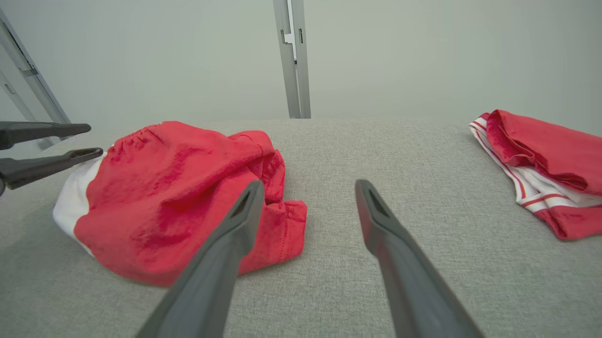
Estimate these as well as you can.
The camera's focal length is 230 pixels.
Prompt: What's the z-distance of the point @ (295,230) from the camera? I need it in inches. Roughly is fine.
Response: 8

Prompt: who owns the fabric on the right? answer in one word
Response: unknown

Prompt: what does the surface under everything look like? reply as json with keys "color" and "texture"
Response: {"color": "grey", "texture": "speckled"}

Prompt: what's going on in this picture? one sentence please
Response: a crumpled red and white piece of fabric sits on the left near some dark gripper jaws, with a folded red and white one off to the right on a grey surface.

